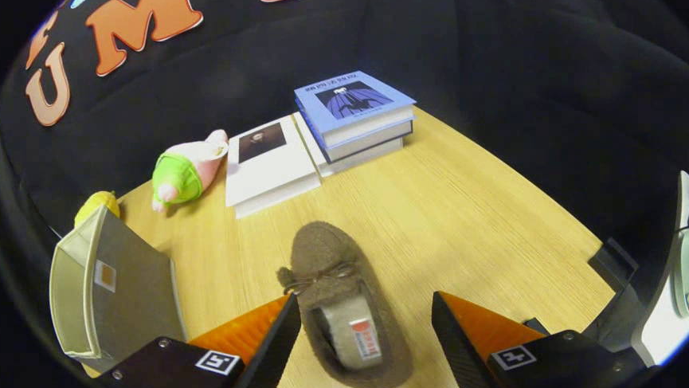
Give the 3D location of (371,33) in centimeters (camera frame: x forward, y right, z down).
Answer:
(64.2, 7.1, -55.5)

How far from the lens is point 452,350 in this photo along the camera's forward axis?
0.302 feet

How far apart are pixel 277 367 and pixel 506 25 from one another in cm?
93.8

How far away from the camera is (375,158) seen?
1.502 ft

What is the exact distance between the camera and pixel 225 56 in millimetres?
568

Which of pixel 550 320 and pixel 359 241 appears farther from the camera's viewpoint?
pixel 359 241

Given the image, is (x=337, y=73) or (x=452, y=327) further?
(x=337, y=73)

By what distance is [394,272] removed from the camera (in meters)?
0.287

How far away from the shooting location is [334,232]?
11.21 inches

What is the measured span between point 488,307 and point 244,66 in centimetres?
79.5

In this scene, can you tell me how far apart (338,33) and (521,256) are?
29.96 inches

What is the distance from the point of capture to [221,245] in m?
0.385

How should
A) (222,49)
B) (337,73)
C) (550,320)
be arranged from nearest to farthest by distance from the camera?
(550,320) < (222,49) < (337,73)

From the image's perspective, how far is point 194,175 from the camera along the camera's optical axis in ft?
1.463

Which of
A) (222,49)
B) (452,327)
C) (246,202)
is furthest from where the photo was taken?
(222,49)

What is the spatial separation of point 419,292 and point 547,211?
0.224 meters

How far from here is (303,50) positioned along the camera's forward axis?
63.2cm

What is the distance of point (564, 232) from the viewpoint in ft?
0.825

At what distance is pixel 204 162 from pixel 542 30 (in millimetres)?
932

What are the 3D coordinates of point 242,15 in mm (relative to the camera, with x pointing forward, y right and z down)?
(498, -287, -542)

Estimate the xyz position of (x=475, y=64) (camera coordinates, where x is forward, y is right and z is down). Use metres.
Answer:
(0.691, 0.427, -0.501)

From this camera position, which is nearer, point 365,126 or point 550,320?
point 550,320

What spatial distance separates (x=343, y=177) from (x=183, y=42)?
623 millimetres
